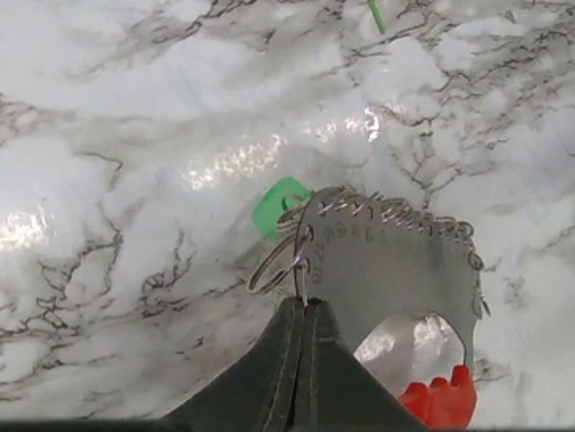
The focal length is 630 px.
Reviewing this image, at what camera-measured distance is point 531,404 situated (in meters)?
0.295

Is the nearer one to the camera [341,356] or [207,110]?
[341,356]

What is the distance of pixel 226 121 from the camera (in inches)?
10.24

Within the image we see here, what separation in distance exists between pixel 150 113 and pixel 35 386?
4.32 inches

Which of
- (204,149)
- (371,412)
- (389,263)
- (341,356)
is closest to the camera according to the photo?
(371,412)

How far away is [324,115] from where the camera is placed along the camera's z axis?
0.274 meters

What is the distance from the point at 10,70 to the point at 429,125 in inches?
6.97

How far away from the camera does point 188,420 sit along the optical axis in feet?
0.261

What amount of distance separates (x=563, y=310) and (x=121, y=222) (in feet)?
0.716

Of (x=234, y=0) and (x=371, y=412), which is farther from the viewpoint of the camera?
(x=234, y=0)

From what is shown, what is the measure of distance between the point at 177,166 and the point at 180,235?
27 mm

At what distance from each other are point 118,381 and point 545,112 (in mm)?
242

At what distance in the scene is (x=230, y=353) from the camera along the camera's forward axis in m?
0.251

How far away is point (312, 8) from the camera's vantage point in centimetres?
27.8

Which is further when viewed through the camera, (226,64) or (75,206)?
(226,64)

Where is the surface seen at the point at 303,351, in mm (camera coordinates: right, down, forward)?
(3, 24, 109)

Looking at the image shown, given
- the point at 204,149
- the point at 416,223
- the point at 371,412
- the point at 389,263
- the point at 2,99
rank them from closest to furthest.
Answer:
1. the point at 371,412
2. the point at 389,263
3. the point at 416,223
4. the point at 2,99
5. the point at 204,149

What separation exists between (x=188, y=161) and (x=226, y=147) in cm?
1.7

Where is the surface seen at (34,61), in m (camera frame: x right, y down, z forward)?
(-0.093, -0.057, 0.238)

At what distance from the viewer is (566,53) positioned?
32.4 cm

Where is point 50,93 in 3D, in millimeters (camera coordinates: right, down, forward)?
(-88, -45, 239)

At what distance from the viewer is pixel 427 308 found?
0.699ft

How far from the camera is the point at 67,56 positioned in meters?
0.242
